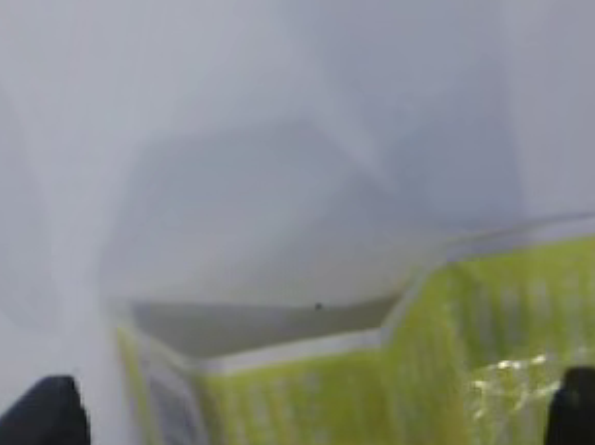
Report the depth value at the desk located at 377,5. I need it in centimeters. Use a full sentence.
The camera sees the desk located at 377,5 at a depth of 11.7 centimeters.
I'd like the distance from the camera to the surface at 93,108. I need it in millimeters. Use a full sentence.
The surface at 93,108 has a depth from the camera of 124 millimeters.
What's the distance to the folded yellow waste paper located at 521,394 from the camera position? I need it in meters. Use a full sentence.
The camera sees the folded yellow waste paper located at 521,394 at a depth of 0.133 meters.
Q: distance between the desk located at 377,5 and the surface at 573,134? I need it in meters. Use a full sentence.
Taking depth into account, the desk located at 377,5 and the surface at 573,134 are 0.029 meters apart.
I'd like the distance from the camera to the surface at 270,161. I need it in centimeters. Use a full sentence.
The surface at 270,161 lies at roughly 12.5 centimeters from the camera.
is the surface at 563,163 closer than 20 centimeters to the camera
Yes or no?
Yes.
